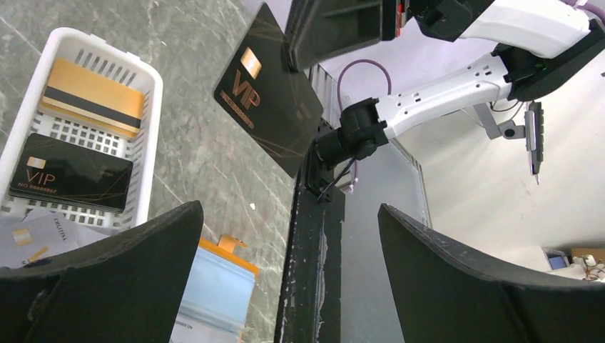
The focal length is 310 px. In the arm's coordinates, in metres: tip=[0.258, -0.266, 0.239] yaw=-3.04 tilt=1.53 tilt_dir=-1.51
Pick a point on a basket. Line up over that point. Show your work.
Basket: pixel (74, 46)
Spot straight below the gripper: (124, 294)
Gap right in the image ≈ -0.131 m
Gap up in the image ≈ 0.207 m
Image right, in the arm's axes = (cos(yaw), sin(yaw)) = (cos(-3.04), sin(-3.04)) = (-0.995, -0.101)
Image up, in the arm's axes = (-sin(yaw), cos(yaw)) = (0.101, -0.995)
Move = gap right * image right + gap up * image up = -0.131 * (-0.995, -0.101) + 0.207 * (0.101, -0.995) = (0.151, -0.193) m
Goal = tip + move = (0.258, -0.266) + (0.151, -0.193) = (0.409, -0.459) m
Length of the move = sqrt(0.151^2 + (-0.193)^2) = 0.245 m
Lined up before moving (within 0.02 m)? 0.245 >= 0.02, so no
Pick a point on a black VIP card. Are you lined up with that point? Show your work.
Black VIP card: pixel (68, 174)
Spot straight below the gripper: (124, 294)
Gap right in the image ≈ -0.083 m
Gap up in the image ≈ 0.085 m
Image right, in the arm's axes = (cos(yaw), sin(yaw)) = (cos(-3.04), sin(-3.04)) = (-0.995, -0.101)
Image up, in the arm's axes = (-sin(yaw), cos(yaw)) = (0.101, -0.995)
Move = gap right * image right + gap up * image up = -0.083 * (-0.995, -0.101) + 0.085 * (0.101, -0.995) = (0.091, -0.076) m
Goal = tip + move = (0.258, -0.266) + (0.091, -0.076) = (0.349, -0.342) m
Length of the move = sqrt(0.091^2 + (-0.076)^2) = 0.119 m
Lined up (within 0.02 m)? 0.119 >= 0.02, so no
